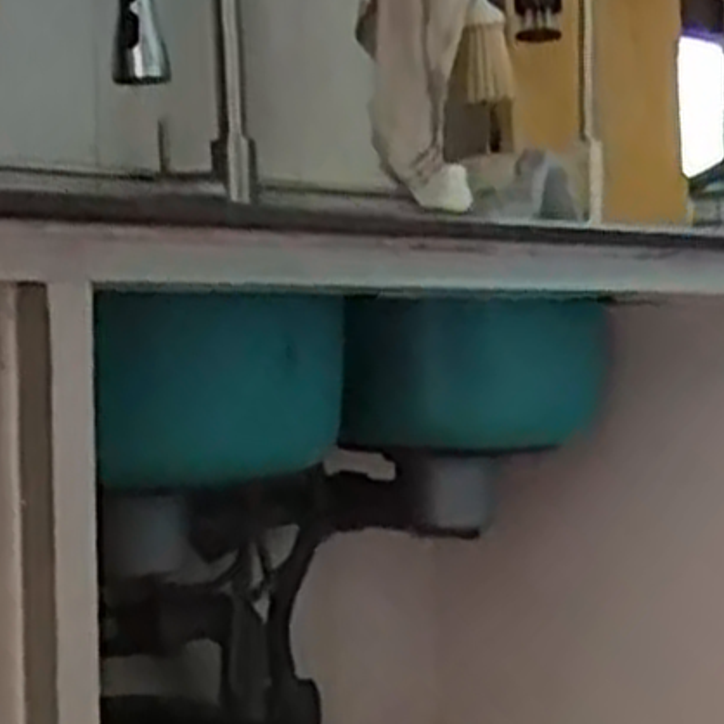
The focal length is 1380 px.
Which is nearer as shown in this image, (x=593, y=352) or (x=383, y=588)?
(x=593, y=352)

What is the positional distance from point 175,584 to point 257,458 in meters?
0.260

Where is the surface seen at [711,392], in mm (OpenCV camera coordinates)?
(412, 37, 1648)

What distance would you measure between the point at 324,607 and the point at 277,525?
202mm

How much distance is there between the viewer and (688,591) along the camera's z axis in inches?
64.44

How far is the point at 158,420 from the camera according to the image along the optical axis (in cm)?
98.9

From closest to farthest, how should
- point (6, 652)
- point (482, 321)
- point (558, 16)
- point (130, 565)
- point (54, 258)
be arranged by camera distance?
1. point (54, 258)
2. point (6, 652)
3. point (130, 565)
4. point (482, 321)
5. point (558, 16)

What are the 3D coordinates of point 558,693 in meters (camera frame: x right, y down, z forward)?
(0.232, 0.393, 1.625)

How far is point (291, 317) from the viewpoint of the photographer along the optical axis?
1075 millimetres

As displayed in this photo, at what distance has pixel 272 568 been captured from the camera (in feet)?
4.543

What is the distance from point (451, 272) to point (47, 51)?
64.6cm

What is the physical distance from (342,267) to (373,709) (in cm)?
80.6

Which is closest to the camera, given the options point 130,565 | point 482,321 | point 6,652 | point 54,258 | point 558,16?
point 54,258

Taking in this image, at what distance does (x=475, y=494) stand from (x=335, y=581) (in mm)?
308

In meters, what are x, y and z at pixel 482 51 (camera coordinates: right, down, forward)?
(0.122, -0.316, 1.432)

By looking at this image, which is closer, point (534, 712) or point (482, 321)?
point (482, 321)

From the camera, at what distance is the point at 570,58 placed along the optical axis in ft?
5.083

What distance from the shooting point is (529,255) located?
1.021 metres

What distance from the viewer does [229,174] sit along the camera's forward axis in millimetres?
1417

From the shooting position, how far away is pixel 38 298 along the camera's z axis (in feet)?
2.582

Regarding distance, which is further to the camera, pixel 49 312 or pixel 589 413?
pixel 589 413

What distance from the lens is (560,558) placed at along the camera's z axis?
5.370 ft

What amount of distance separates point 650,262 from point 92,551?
1.771 feet
